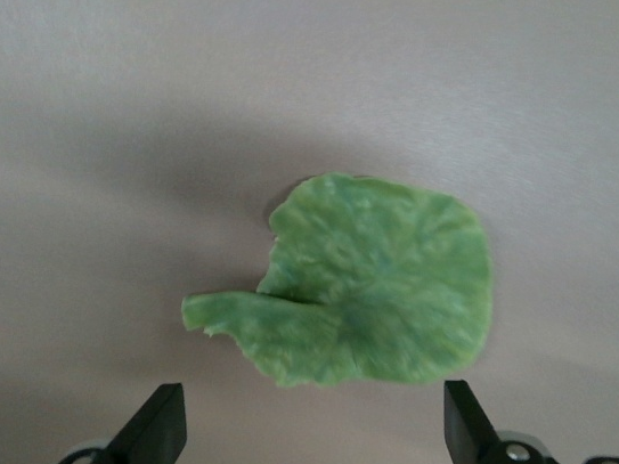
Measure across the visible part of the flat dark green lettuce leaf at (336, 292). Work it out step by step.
Real span ≈ 10.3 cm
Edge pixels: (333, 173), (339, 381)
Span in pixels = √((339 - 333)² + (381 - 173)²) = 208 px
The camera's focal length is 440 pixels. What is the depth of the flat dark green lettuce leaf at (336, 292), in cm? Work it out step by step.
Depth = focal length · real span / span in pixels = 440 · 10.3 / 208 = 21.8 cm
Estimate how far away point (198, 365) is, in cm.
22.3
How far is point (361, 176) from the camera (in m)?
0.207
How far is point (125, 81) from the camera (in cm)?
20.1
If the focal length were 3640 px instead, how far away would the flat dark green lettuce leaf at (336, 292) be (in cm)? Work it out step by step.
Depth = focal length · real span / span in pixels = 3640 · 10.3 / 208 = 180.2 cm
